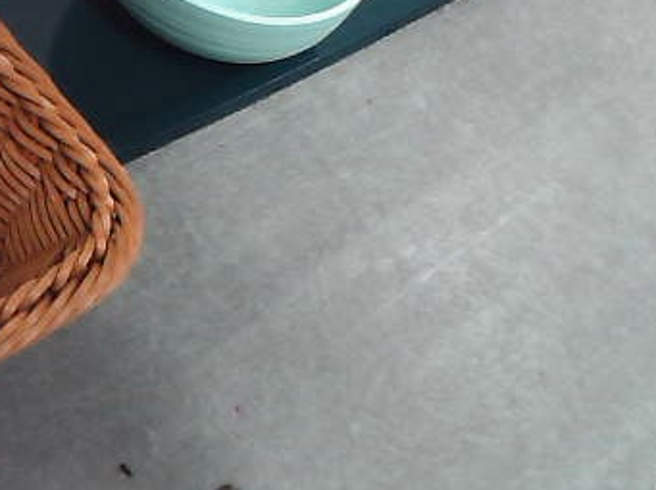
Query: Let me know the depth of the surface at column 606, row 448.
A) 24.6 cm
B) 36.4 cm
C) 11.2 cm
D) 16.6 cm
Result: B) 36.4 cm
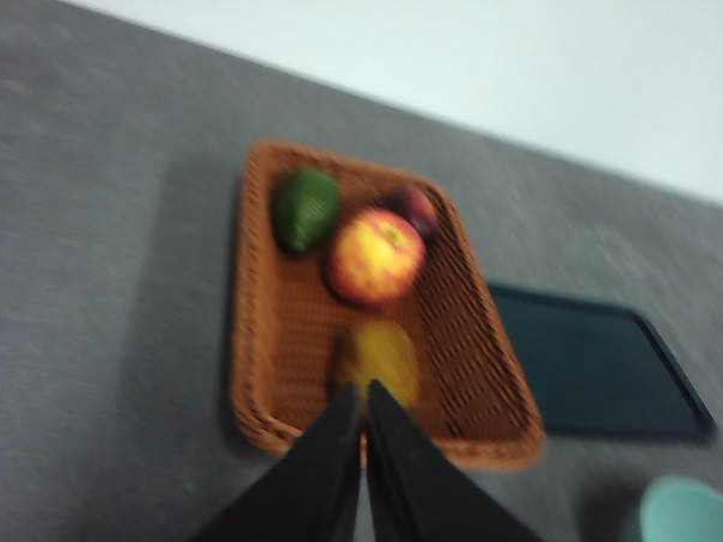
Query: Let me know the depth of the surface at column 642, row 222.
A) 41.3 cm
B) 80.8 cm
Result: B) 80.8 cm
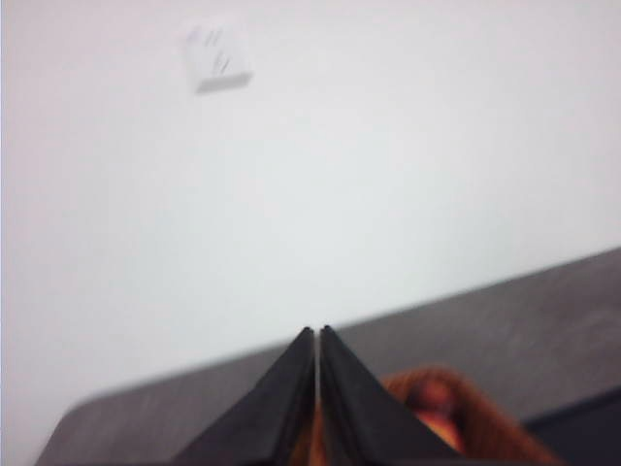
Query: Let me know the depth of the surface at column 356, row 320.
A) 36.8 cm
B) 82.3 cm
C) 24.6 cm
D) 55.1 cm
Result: B) 82.3 cm
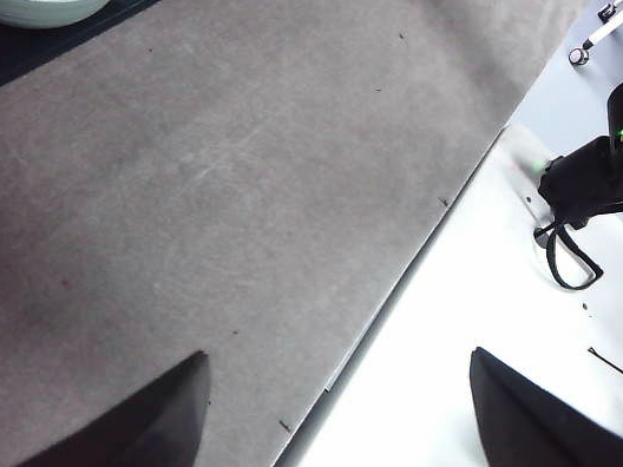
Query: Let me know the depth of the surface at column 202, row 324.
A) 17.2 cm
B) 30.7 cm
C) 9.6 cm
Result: B) 30.7 cm
